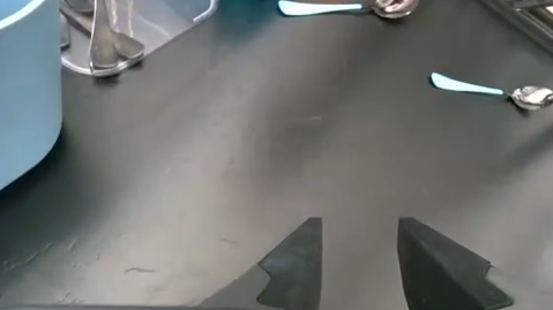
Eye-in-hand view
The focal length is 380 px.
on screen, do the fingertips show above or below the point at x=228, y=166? below
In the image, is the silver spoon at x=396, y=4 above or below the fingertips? above
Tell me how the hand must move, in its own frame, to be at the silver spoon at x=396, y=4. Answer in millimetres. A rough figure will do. 69 mm right, 86 mm up, 358 mm forward
